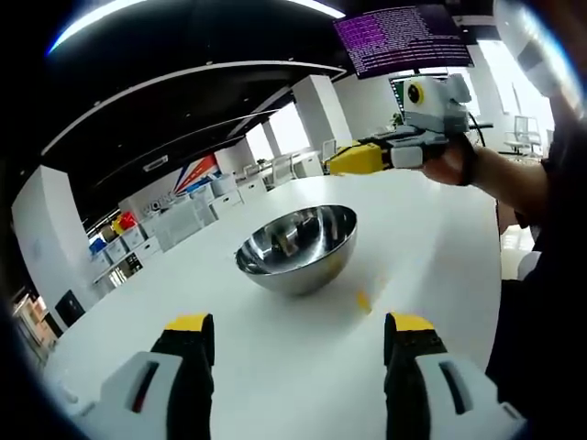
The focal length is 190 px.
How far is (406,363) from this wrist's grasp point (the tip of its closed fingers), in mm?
84

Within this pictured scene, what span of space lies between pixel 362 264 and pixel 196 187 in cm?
238.7

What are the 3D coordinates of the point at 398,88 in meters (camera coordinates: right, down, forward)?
(0.430, -0.591, 0.613)

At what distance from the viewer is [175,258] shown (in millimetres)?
706

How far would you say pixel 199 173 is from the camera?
21.070 feet

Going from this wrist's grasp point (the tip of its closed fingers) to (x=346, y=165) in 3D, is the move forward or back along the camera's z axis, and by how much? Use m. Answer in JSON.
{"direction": "forward", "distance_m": 0.059}

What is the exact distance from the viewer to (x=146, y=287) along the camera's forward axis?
535 millimetres

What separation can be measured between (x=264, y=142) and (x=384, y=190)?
19.295 feet

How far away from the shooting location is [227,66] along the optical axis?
2.005 m

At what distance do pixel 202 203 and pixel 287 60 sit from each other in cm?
302.6

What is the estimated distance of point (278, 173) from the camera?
2646 millimetres

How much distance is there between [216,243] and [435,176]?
0.712 meters

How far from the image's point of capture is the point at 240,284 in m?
0.383

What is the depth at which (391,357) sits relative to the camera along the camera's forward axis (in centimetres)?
6.7

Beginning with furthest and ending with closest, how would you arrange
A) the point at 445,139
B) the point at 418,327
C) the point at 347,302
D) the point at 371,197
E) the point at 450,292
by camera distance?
1. the point at 371,197
2. the point at 347,302
3. the point at 450,292
4. the point at 445,139
5. the point at 418,327

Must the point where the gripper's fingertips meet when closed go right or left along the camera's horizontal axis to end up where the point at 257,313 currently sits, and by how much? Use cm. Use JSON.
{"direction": "left", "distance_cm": 6.8}

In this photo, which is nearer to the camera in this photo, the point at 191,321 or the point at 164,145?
the point at 191,321

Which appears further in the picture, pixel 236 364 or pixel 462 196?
pixel 462 196

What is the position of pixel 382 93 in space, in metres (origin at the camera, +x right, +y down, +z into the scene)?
(1.827, -2.919, 3.326)

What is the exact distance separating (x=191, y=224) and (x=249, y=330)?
120.5 centimetres

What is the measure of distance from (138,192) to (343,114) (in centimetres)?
777.6

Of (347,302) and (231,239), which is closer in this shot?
(347,302)

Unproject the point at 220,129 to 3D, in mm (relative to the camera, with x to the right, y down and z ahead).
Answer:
(-2518, -2967, 5245)

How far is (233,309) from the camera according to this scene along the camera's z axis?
315mm

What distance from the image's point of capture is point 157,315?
348 millimetres

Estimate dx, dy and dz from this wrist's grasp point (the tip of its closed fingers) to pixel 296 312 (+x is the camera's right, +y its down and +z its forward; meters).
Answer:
(-0.003, 0.081, 0.143)

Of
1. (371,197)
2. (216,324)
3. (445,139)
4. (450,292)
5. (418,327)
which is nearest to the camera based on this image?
(418,327)
